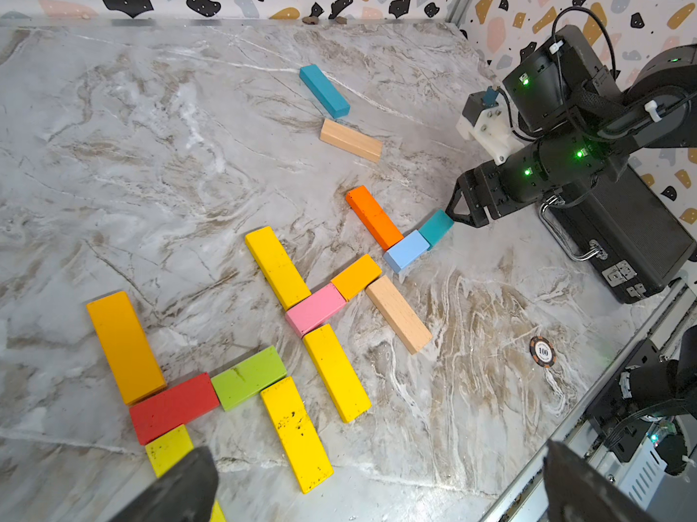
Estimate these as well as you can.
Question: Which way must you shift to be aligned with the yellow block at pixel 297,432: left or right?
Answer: left

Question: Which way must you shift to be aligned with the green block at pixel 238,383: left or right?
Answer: left

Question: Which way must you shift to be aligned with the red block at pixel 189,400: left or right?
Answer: left

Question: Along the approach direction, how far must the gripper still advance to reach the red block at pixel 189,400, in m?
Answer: 0.141 m

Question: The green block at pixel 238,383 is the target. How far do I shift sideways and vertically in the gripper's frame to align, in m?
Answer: left: 0.126 m; down: 0.129 m

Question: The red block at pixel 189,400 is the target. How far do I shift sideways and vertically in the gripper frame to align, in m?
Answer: left: 0.159 m; down: 0.126 m

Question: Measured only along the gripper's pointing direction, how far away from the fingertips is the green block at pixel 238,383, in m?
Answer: 0.162 m

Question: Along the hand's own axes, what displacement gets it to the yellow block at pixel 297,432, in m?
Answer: left: 0.073 m; down: 0.164 m; forward: 0.142 m

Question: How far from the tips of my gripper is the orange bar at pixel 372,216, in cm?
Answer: 35.6 cm

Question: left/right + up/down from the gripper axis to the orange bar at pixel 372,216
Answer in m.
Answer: left: 0.008 m; down: 0.044 m

